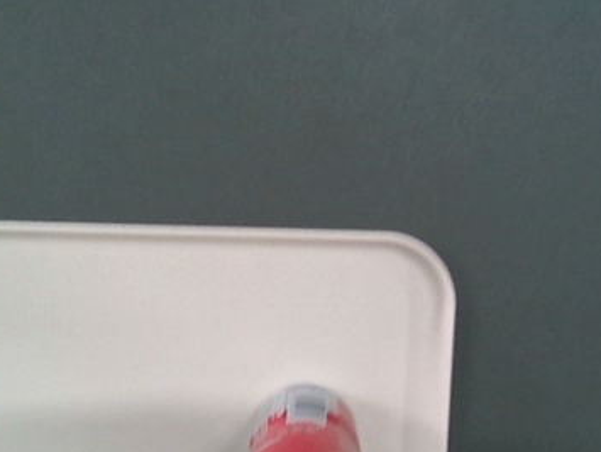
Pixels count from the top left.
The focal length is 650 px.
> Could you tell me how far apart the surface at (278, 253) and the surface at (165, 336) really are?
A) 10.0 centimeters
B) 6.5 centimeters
B)
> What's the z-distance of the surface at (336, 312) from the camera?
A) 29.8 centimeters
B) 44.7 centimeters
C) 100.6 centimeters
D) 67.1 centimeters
A)
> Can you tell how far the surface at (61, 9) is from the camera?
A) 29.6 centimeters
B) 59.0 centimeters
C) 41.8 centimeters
A)
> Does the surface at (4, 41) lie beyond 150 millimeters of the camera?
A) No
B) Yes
B)
